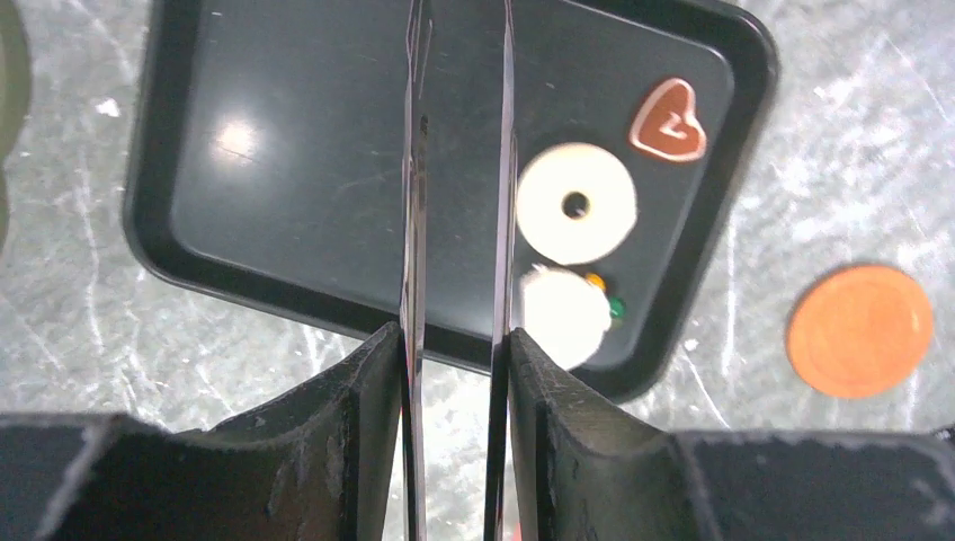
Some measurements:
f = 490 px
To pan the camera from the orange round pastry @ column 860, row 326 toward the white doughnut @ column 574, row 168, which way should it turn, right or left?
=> Left
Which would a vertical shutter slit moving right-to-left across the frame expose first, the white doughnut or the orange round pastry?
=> The orange round pastry
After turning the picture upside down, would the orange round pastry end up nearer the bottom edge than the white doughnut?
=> No
